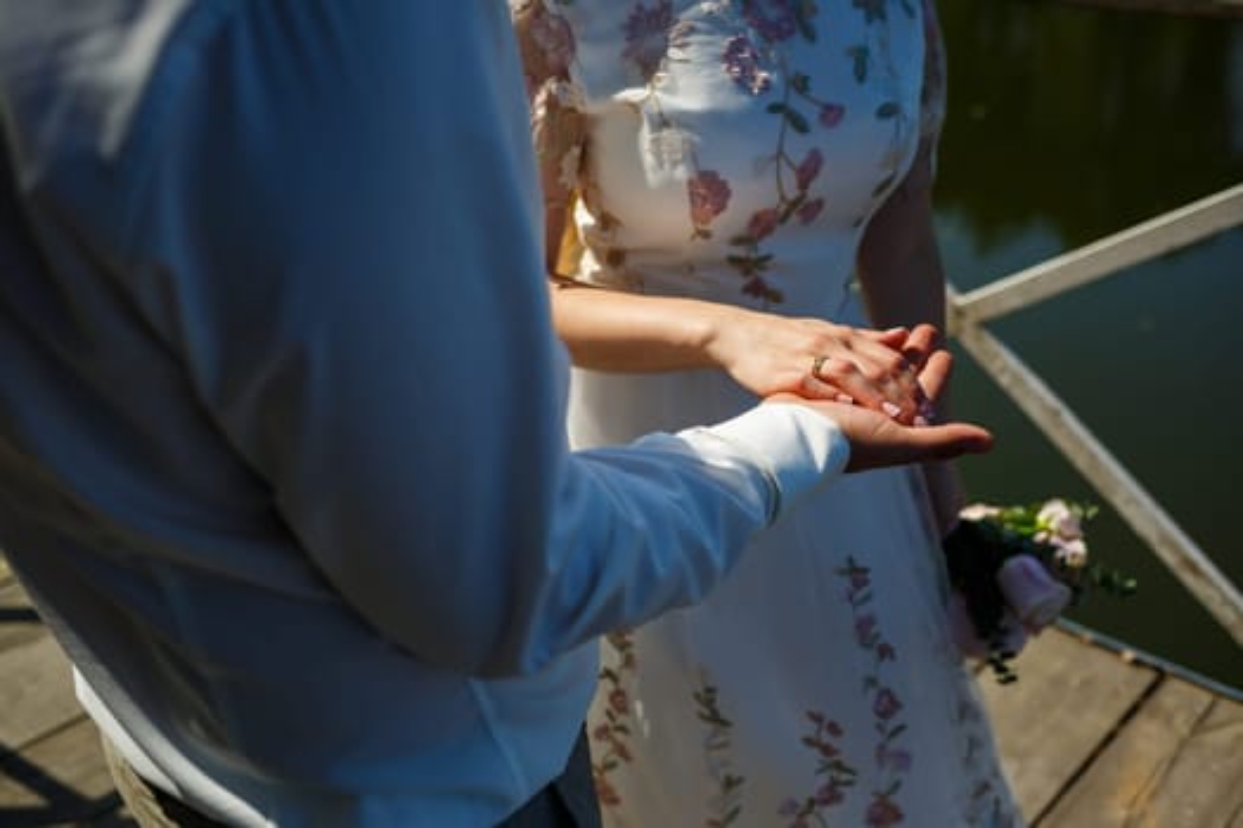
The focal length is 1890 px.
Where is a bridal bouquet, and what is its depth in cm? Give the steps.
Location: (1019, 576)
Opposite edges: (955, 635), (1092, 507)
Apparent size = sqrt((1092 - 955)^2 + (635 - 507)^2) = 187 px
Actual size: about 17.0 cm
Distance = focal length * actual size / apparent size = 1890 * 17.0 / 187 = 171.8 cm
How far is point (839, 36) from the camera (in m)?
1.544
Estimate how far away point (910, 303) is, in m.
1.767
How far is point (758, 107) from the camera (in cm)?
151.6
